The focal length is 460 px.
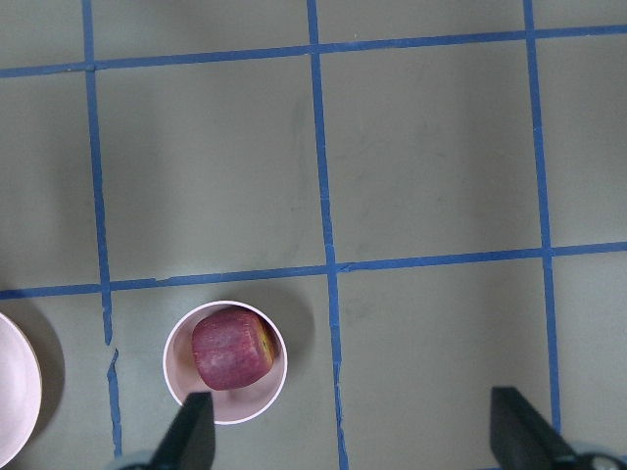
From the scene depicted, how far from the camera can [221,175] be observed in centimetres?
48.5

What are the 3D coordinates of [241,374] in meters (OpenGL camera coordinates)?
(-0.069, -0.130, -0.429)

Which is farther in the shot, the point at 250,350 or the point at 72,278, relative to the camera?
the point at 72,278

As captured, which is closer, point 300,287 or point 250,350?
point 250,350

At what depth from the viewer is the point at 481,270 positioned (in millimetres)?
490

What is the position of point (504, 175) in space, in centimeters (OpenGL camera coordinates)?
(20.4, 6.6, -49.0)

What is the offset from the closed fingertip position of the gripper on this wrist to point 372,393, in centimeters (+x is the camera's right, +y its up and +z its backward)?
(5.0, -11.1, -32.9)

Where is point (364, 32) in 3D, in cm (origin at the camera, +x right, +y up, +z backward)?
(5.4, 21.8, -48.6)

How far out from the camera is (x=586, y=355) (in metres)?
0.493

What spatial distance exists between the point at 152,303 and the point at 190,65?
0.257 m

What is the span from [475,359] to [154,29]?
19.43 inches

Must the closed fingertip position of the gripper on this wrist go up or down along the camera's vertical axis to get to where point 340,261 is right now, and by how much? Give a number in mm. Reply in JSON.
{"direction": "up", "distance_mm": 31}

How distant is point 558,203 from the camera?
1.610 feet

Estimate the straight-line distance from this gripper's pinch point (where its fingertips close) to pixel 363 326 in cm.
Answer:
33.4

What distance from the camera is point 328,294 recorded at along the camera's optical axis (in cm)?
48.9

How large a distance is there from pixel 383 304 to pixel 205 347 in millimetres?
190

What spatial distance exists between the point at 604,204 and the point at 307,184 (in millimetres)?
323

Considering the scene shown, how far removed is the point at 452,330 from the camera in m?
0.490

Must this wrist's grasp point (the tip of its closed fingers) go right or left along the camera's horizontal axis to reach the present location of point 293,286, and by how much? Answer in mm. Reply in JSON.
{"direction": "left", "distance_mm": 35}

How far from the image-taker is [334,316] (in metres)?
0.489

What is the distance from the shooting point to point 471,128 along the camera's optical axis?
48.9 centimetres

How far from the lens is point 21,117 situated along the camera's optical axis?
48.2 centimetres

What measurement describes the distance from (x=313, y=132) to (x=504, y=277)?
10.13 inches

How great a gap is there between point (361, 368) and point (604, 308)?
0.272m

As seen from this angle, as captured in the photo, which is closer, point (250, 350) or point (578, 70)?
point (250, 350)
